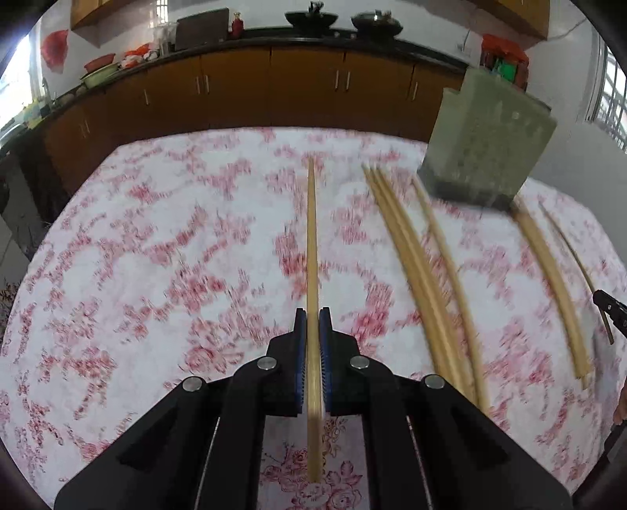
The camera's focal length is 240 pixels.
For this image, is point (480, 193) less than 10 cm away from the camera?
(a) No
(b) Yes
(a)
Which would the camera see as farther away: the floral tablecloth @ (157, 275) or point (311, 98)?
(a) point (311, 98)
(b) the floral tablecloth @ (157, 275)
(a)
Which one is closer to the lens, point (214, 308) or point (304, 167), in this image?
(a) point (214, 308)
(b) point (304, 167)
(a)
